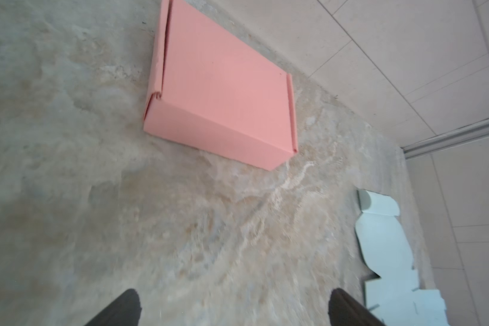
(1) What is the Euclidean distance from the gripper fingertips to the pink paper box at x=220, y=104? Measure in cm. Number only.
Solution: 14.1
